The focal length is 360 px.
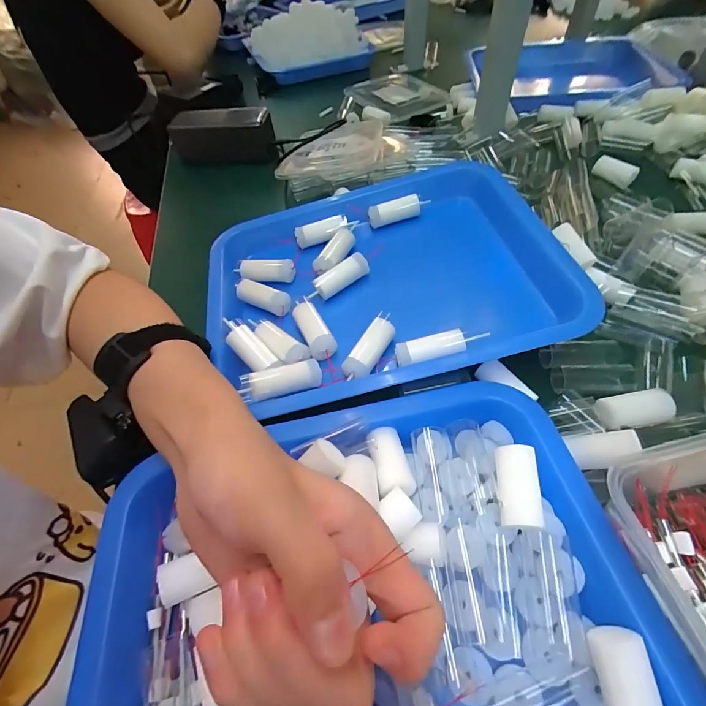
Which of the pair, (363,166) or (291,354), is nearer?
(291,354)

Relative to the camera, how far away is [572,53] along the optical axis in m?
0.663

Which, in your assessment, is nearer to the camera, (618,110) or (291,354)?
(291,354)

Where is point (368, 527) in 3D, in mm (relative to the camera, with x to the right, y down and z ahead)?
(6, 64, 132)

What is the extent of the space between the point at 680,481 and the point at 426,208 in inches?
11.47

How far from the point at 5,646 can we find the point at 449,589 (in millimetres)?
321

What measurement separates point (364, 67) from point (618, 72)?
0.476 m

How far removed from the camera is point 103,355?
0.225 metres

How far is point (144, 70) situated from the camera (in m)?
0.739

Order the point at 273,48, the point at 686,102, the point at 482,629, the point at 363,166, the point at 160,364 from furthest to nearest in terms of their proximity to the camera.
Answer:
1. the point at 273,48
2. the point at 686,102
3. the point at 363,166
4. the point at 160,364
5. the point at 482,629

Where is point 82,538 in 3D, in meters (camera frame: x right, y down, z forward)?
(-0.228, 0.156, 0.300)

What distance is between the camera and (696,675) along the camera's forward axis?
15.2cm

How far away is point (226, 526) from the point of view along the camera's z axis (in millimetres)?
123

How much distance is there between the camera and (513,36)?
0.403 meters

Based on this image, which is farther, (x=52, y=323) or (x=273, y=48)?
(x=273, y=48)

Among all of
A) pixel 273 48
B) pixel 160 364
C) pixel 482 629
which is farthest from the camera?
pixel 273 48

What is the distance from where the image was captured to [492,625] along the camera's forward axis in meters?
0.178

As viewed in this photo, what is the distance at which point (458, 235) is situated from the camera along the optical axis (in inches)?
13.98

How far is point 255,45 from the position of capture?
743 millimetres

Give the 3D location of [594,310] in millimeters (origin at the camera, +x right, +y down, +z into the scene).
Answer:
(161, -28, 239)

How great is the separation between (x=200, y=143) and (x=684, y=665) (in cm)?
63.4

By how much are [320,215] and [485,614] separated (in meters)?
0.335

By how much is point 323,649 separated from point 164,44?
946 mm
